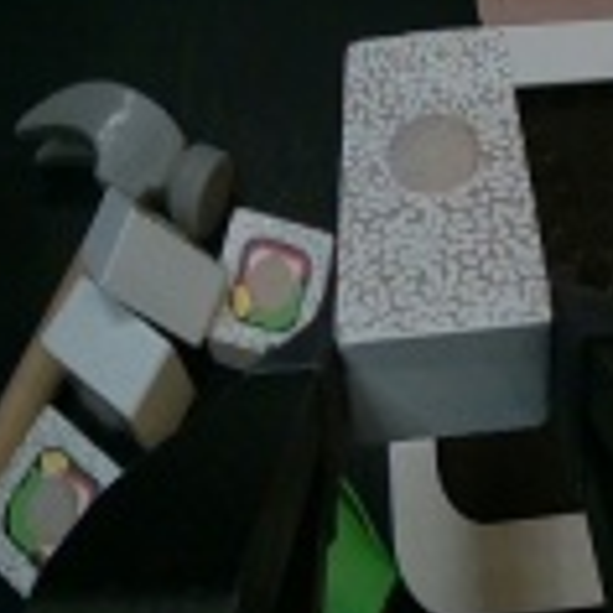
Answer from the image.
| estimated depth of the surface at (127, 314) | 26.7 cm |
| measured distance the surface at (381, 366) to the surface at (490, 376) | 1.6 cm |
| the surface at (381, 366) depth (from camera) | 11.5 cm |
